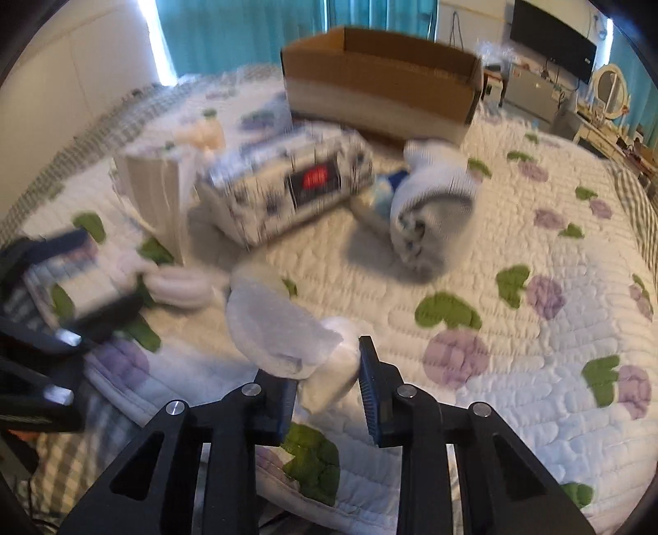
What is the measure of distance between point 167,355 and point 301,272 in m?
0.10

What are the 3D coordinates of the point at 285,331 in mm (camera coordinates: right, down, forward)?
(-15, 19, 86)

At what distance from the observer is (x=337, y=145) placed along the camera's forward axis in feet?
0.50

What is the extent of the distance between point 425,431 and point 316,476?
0.06 metres

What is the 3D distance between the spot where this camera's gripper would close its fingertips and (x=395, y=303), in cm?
5.5

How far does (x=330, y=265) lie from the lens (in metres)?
0.17

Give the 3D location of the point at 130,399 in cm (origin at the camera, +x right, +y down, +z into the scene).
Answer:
(-10.8, 6.7, 9.5)

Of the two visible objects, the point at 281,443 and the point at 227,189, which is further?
the point at 227,189

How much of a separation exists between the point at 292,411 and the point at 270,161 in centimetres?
12.5

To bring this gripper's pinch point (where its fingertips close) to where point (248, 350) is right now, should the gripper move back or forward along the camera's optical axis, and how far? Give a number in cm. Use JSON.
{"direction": "back", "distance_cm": 4.7}

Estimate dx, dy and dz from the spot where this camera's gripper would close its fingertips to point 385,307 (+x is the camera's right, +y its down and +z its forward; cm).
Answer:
(3.5, -1.7, 2.9)

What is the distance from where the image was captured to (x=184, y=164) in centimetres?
13.2

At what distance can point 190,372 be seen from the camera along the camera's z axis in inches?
4.99

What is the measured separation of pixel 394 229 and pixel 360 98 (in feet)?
0.57

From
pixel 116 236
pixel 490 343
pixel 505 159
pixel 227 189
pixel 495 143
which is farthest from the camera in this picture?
pixel 495 143

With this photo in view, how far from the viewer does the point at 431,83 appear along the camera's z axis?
0.557 ft

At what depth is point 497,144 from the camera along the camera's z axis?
0.27 meters

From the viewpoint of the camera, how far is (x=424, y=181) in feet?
0.43

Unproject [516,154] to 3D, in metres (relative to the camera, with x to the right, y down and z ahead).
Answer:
(0.263, -0.170, 0.252)

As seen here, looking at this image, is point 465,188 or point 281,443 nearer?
point 281,443

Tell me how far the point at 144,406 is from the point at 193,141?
24.4 cm

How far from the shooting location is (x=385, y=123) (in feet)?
0.77

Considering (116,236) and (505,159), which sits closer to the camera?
(116,236)

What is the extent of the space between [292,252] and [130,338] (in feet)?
0.43

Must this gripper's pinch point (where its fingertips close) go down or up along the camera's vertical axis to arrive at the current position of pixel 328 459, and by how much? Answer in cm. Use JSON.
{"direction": "down", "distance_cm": 4.7}

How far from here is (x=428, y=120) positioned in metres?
0.21

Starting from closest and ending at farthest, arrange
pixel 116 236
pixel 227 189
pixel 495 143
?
pixel 227 189, pixel 116 236, pixel 495 143
